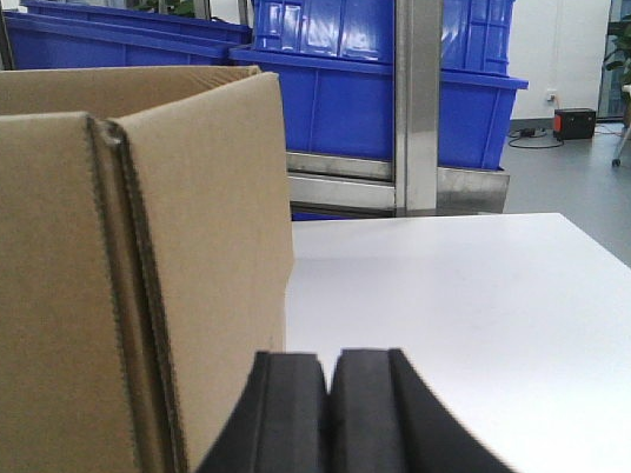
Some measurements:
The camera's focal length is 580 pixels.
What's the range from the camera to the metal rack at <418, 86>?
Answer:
81.0 cm
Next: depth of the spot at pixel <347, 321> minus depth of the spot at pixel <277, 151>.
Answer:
22.0 cm
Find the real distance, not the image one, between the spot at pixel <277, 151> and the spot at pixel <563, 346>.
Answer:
32.8 cm
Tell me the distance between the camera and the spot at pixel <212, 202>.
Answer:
21.8 cm
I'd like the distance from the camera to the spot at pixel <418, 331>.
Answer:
55.9 cm
